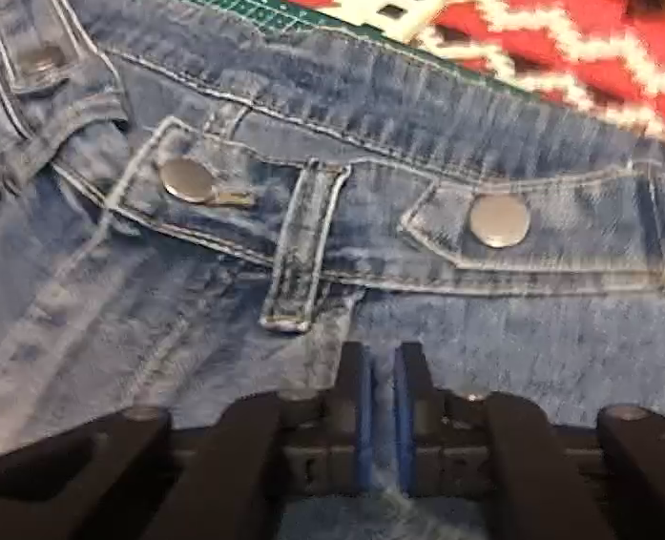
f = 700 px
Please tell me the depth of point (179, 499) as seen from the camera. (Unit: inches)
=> I'd estimate 2.8 in.
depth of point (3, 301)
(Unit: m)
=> Roughly 0.197 m from the viewpoint.
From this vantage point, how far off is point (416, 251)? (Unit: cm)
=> 19.9 cm or so.
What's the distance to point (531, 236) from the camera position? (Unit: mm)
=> It's roughly 200 mm from the lens.
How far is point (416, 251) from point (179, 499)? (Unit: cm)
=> 13.6 cm
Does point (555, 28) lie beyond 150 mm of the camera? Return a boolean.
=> True
